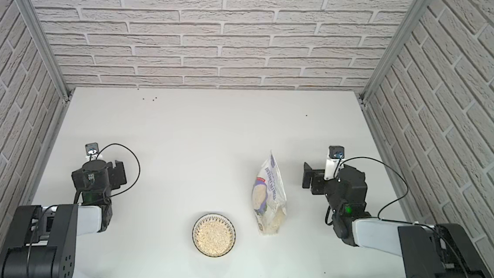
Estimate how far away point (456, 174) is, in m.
0.83
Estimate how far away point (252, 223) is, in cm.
90.8
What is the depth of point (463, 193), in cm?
80.6
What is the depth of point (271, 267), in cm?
84.6
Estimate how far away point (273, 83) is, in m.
1.23
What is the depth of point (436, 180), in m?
0.90
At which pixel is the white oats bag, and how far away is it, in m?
(269, 195), 0.812 m
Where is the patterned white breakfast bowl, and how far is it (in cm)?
(213, 234), 83.0 cm
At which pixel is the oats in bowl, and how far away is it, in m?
(213, 236), 0.828 m
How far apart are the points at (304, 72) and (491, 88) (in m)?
0.55
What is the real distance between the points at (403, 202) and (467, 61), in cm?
43.5
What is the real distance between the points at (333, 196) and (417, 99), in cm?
47.2
